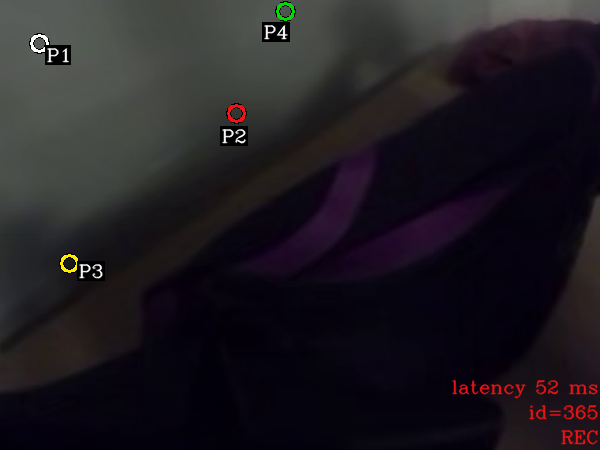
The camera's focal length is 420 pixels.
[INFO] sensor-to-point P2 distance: 0.722 m.
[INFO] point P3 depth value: 0.652 m.
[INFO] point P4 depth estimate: 0.675 m.
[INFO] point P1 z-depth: 0.447 m.
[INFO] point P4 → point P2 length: 0.205 m.
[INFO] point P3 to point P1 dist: 0.381 m.
